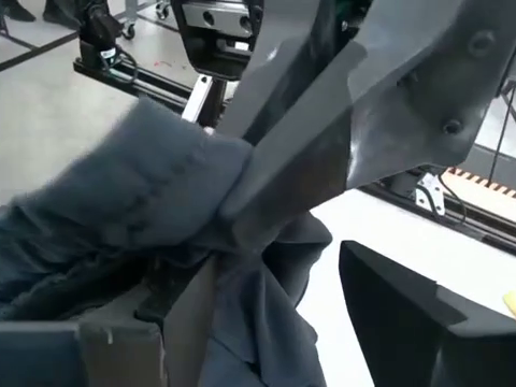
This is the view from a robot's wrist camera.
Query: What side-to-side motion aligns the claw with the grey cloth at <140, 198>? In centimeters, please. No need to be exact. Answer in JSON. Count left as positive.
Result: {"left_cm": 3}
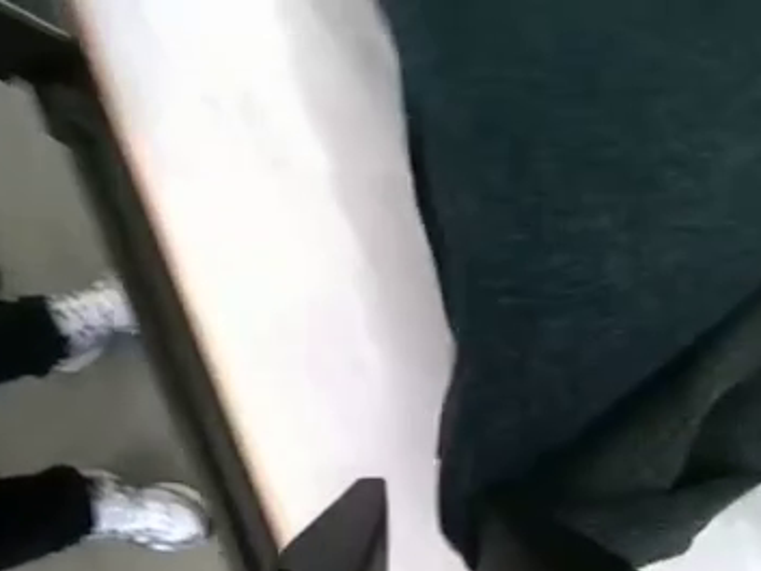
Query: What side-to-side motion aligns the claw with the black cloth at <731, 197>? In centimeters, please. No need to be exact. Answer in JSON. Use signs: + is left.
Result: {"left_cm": -7}
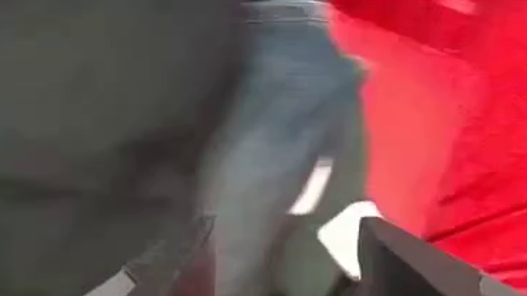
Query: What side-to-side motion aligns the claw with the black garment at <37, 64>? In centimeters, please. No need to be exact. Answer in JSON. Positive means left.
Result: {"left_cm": 11}
